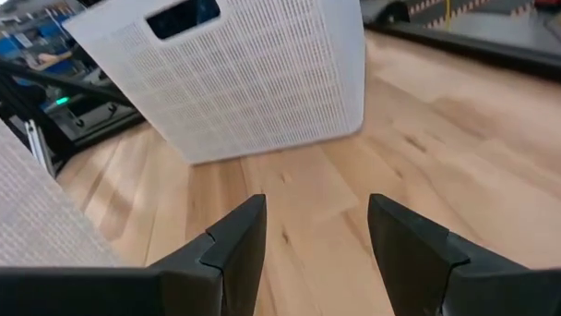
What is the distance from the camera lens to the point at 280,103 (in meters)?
0.338

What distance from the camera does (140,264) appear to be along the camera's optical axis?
0.319 meters

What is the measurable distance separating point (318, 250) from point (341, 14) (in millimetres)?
218

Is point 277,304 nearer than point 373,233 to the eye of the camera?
No

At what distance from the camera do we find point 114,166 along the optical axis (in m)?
0.561

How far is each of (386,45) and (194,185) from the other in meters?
0.407

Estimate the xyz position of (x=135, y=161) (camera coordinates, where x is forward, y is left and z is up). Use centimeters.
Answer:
(54.4, 26.3, -0.6)

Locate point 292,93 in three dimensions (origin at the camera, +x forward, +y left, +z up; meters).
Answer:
(0.325, -0.014, 0.070)

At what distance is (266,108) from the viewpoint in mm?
345

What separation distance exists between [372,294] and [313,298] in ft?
0.141

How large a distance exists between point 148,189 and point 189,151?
0.088m

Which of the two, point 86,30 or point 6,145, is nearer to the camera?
point 6,145

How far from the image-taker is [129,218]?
39.8 cm

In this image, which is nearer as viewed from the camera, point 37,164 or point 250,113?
point 37,164

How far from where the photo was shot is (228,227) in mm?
78

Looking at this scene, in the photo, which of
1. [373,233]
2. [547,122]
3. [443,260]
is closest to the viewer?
[443,260]

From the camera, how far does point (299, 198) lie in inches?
12.01

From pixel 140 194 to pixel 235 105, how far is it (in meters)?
0.209

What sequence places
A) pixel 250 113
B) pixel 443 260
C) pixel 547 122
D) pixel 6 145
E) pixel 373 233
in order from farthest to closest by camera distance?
pixel 250 113
pixel 547 122
pixel 6 145
pixel 373 233
pixel 443 260

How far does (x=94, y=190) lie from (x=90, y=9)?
12.61 inches

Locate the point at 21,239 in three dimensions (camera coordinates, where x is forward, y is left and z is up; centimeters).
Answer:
(16.9, 14.6, -4.6)

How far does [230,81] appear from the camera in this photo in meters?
0.328

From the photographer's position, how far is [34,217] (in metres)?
0.178
